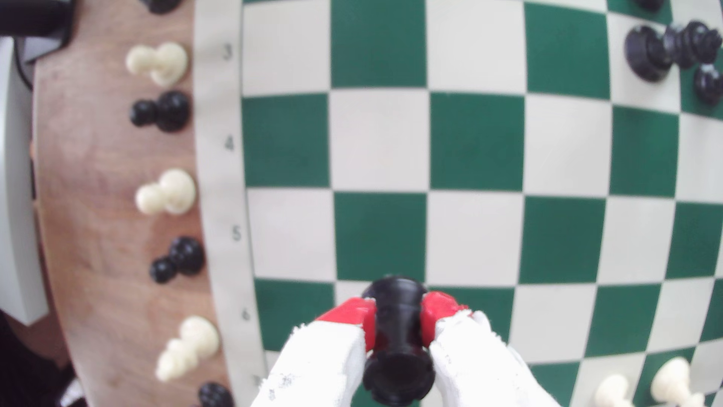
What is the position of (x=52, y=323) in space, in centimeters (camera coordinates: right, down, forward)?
(-24.2, 8.2, 24.7)

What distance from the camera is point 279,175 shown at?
0.186 metres

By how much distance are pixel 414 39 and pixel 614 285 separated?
0.443 ft

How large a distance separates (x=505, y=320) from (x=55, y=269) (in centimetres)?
25.7

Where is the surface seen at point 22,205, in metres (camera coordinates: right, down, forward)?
(-0.256, -0.005, 0.231)

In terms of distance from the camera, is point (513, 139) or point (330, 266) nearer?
point (513, 139)

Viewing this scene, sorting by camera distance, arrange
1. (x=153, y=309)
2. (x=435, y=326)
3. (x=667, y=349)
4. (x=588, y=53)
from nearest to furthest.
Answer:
(x=435, y=326)
(x=588, y=53)
(x=667, y=349)
(x=153, y=309)

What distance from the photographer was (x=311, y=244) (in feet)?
0.628

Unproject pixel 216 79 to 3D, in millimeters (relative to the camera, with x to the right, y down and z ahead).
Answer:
(-69, -57, 180)

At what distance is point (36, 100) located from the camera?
195mm

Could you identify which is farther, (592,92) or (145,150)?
(145,150)

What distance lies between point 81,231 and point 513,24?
0.239m

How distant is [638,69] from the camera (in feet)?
0.505

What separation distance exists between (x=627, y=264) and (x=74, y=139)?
0.929 ft

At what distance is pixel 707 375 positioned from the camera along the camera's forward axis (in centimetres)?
18.3

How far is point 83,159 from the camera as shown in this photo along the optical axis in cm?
19.8

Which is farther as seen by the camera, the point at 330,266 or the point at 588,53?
the point at 330,266

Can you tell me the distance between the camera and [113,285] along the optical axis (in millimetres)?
212

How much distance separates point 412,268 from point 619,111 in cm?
11.0

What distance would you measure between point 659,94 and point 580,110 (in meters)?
0.043

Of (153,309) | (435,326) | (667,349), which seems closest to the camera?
(435,326)

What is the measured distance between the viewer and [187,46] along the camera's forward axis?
0.587 ft

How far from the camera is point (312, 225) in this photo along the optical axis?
7.47 inches
